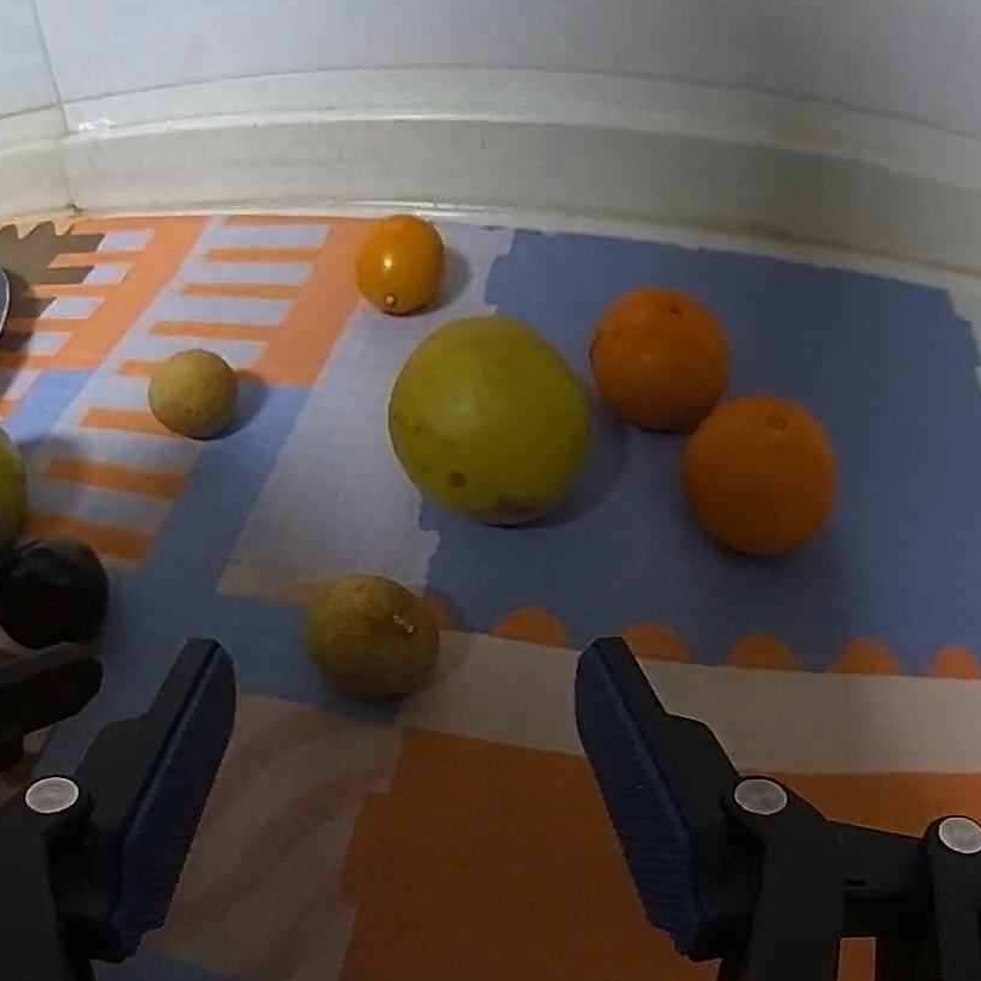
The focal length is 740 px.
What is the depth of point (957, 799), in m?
0.117
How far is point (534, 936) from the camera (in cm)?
11.5
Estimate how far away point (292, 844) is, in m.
0.133
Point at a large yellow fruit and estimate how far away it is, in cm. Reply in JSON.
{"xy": [490, 420], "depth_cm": 16.1}
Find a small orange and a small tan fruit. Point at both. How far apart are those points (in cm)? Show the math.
Small orange: at (399, 261), depth ~ 24.3 cm
Small tan fruit: at (373, 633), depth ~ 14.3 cm
Gap across the image ~ 10.1 cm
Depth gap = 24.3 - 14.3 = 10.0 cm
Total distance = sqrt(gap across the image**2 + depth gap**2) = sqrt(10.1**2 + 10.0**2) = 14.2 cm
